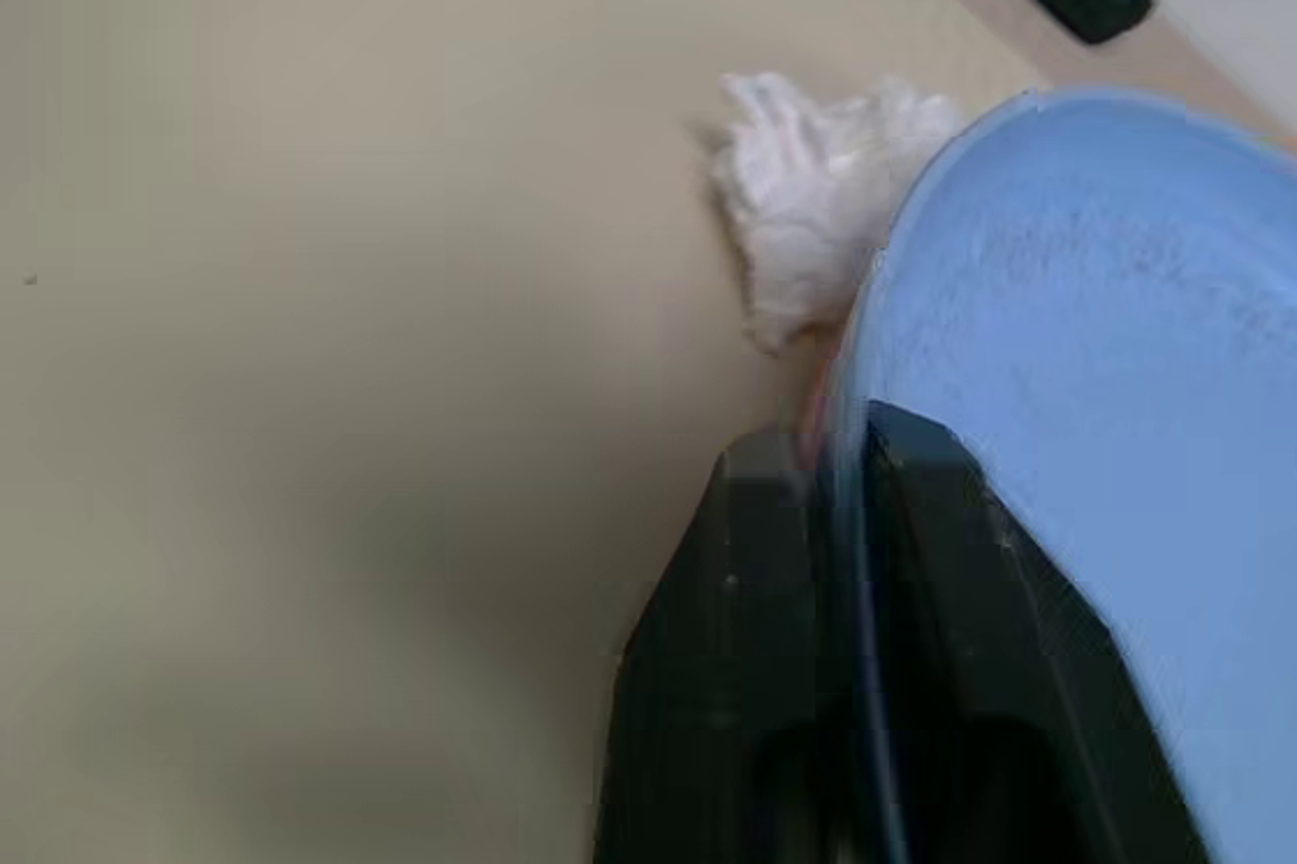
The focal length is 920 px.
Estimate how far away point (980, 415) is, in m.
0.132
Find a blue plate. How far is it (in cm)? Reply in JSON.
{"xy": [1207, 385], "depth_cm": 16.8}
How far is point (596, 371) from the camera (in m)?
0.168
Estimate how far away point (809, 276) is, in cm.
18.2
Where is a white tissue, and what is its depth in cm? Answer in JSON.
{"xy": [816, 177], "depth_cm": 18.3}
